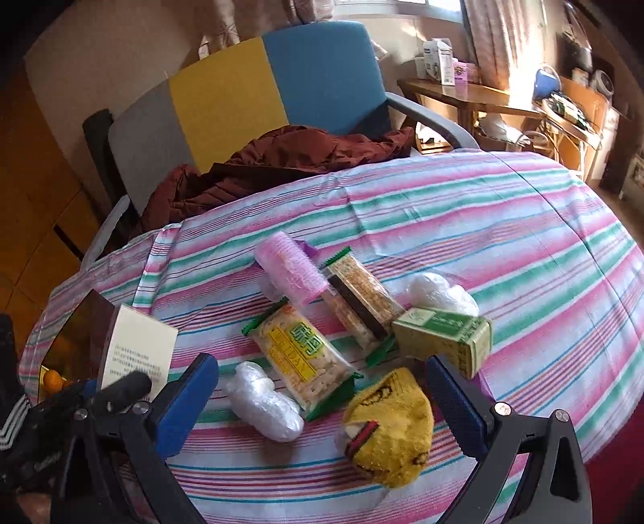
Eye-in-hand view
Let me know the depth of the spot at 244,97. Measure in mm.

650 mm

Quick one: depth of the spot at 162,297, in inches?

11.6 in

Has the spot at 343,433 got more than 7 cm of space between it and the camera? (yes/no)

yes

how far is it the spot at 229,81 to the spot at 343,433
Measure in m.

0.975 m

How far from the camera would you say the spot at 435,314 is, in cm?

17.1 cm

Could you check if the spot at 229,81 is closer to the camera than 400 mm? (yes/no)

no

